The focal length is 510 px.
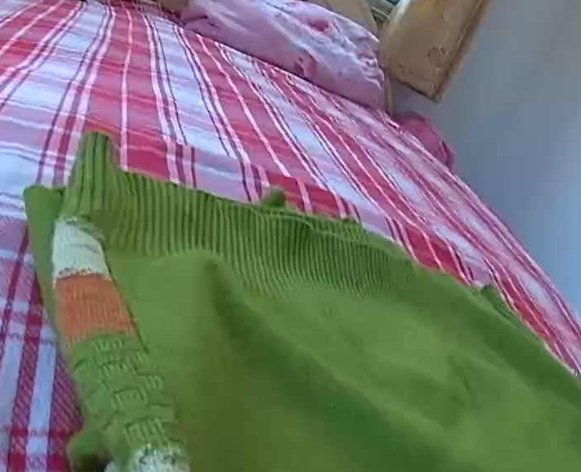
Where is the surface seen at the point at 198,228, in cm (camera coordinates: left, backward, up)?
(5.1, -28.6, 0.4)

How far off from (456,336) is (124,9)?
3.962ft

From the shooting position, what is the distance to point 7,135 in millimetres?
323

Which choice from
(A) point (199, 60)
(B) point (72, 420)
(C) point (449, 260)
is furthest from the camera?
(A) point (199, 60)

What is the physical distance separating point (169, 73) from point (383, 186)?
13.23 inches

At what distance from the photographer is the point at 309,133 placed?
28.71 inches

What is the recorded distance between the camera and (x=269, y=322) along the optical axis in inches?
9.11

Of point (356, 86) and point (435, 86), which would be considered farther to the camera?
point (435, 86)

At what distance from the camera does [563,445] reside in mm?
304

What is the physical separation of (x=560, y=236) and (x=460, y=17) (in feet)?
2.923

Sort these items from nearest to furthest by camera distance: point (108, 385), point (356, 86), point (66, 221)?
point (108, 385) → point (66, 221) → point (356, 86)

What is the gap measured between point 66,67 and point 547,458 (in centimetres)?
60.2

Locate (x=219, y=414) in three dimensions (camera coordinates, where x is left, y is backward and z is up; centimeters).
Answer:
(2.5, -17.6, -6.5)

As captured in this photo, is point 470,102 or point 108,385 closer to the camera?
point 108,385

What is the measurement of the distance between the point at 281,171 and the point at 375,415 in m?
0.342

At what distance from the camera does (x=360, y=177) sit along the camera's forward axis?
0.660 metres

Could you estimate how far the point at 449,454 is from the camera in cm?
21.5

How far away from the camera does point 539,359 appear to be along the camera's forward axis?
0.378 meters

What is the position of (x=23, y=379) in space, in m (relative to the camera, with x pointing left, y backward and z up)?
(0.101, -0.169, -0.052)

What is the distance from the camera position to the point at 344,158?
0.709 meters

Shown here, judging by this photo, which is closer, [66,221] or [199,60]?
[66,221]

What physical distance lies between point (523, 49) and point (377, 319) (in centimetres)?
219.5

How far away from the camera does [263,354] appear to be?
21.6 centimetres
